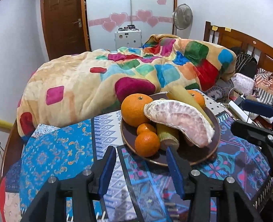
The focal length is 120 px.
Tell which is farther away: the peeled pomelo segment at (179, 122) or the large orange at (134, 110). The large orange.
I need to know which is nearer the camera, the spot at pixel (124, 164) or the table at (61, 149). The closer one is the spot at pixel (124, 164).
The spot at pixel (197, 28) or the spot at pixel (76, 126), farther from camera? The farther one is the spot at pixel (197, 28).
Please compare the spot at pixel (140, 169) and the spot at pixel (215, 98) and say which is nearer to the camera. the spot at pixel (140, 169)
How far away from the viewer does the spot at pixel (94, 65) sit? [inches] Close to 25.0 inches.
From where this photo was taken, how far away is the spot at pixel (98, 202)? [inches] Depth: 5.4 inches.
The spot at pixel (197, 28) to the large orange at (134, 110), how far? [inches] Straight line: 74.6 inches.
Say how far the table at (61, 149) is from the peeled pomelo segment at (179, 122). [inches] I get 9.1 inches.
